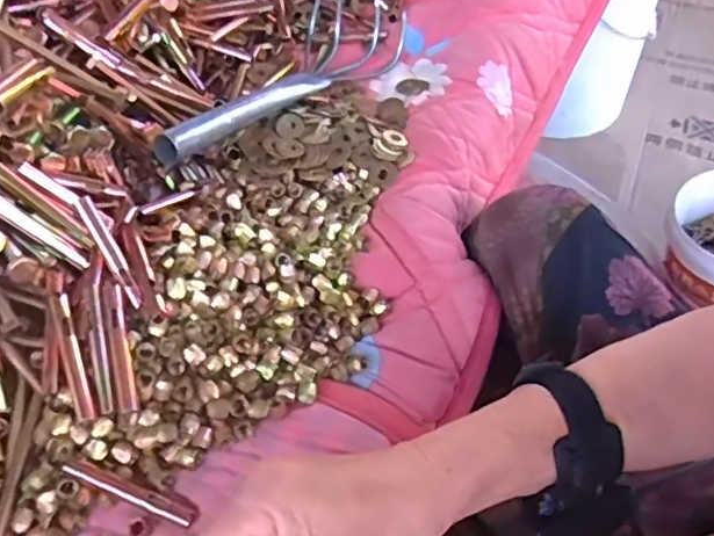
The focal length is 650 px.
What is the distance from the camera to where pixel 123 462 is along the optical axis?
41.2 centimetres

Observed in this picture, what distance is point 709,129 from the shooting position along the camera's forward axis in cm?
132.2

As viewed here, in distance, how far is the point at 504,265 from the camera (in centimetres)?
48.4

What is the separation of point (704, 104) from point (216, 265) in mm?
1300

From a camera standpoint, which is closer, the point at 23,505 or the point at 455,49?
the point at 23,505

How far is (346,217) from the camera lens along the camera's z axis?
0.527 metres

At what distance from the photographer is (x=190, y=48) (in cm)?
67.2

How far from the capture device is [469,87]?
642 millimetres

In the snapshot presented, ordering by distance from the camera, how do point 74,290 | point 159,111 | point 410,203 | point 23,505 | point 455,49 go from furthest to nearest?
point 455,49 > point 159,111 > point 410,203 > point 74,290 > point 23,505

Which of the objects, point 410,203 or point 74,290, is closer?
point 74,290

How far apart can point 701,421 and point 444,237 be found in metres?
0.235

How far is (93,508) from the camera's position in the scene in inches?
16.08

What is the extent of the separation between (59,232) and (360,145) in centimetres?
25.8

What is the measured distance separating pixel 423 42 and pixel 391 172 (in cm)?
21.9

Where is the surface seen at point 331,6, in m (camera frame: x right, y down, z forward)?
(-0.029, -0.311, 0.760)

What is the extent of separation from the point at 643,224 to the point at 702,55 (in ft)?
2.026

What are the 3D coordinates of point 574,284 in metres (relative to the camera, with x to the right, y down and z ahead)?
(0.158, 0.012, 0.465)

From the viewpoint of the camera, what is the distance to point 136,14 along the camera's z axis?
0.601 meters

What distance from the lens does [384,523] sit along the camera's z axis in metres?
0.270

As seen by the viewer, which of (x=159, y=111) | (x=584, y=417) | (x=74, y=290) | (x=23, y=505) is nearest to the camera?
(x=584, y=417)

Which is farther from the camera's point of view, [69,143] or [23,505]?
[69,143]

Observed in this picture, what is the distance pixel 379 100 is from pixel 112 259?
1.060 ft

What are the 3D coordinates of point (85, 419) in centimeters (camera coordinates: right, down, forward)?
(-16.5, 9.2, 40.6)
